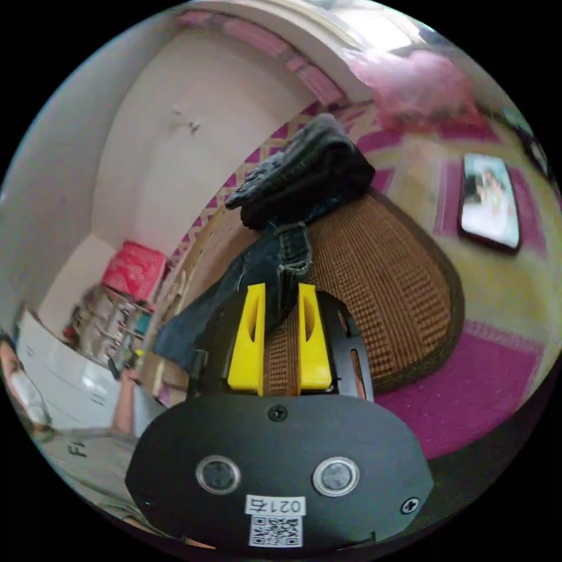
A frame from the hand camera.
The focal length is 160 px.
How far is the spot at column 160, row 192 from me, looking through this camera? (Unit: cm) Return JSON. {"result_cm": 166}
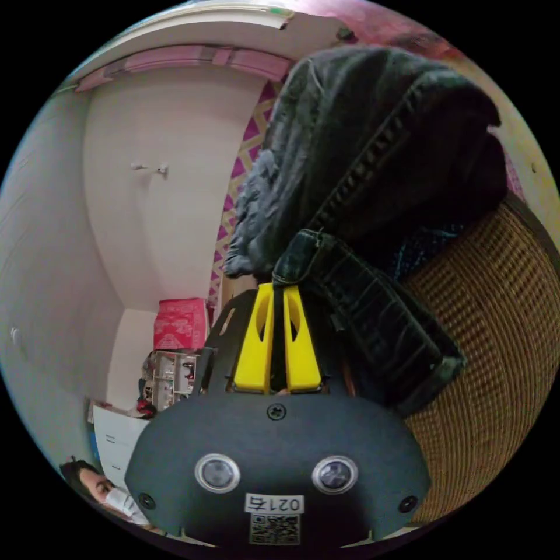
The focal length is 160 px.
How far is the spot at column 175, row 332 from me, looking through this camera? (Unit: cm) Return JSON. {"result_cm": 243}
